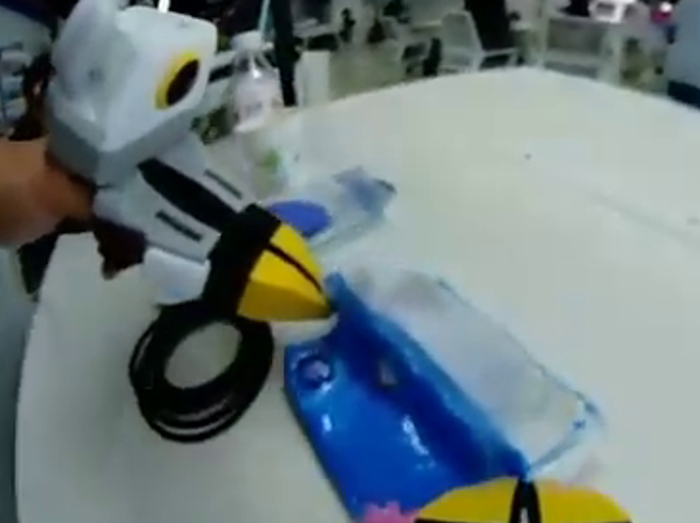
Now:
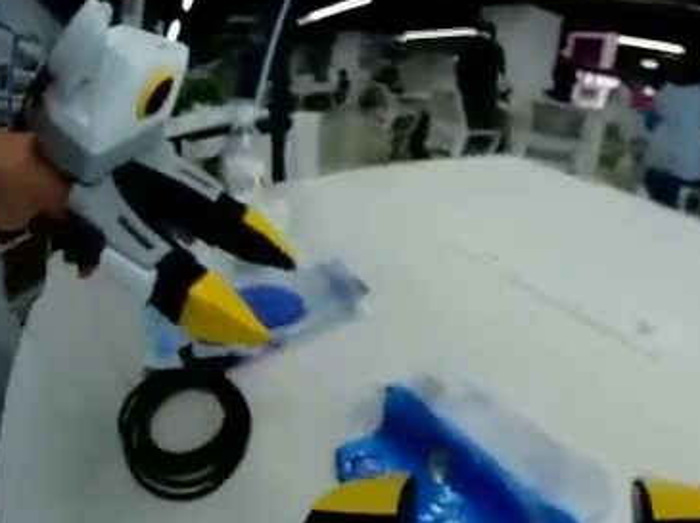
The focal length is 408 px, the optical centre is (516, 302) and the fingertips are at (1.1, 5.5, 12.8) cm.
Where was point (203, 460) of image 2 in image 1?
[219, 393]
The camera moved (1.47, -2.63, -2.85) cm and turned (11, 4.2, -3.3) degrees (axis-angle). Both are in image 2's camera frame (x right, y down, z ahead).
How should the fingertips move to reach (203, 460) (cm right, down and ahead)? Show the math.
In image 1: (219, 393)
Lens distortion: too large to triangulate
Depth by eye ≈ 18.0 cm
Right of the camera ≈ -19.2 cm
Down from the camera ≈ 9.7 cm
Offset = (right, down, depth) - fingertips = (-19.2, 9.7, 18.0) - (1.1, 5.5, 12.8) = (-20.3, 4.2, 5.2) cm
Would the fingertips close on that exact spot? no
